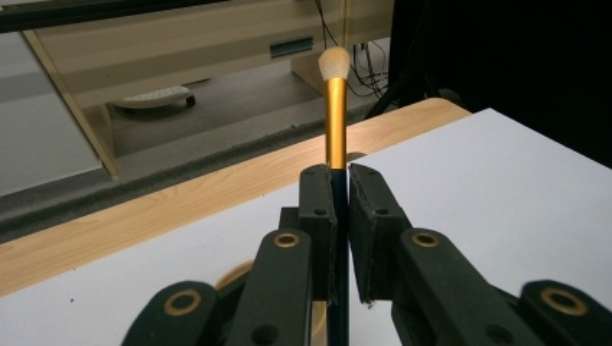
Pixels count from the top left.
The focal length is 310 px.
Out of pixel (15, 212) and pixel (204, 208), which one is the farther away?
pixel (15, 212)
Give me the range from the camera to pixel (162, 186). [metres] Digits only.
1.28
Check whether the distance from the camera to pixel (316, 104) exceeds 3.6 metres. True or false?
False
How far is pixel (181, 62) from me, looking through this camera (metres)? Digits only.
1.21
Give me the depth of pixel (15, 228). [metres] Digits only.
1.14
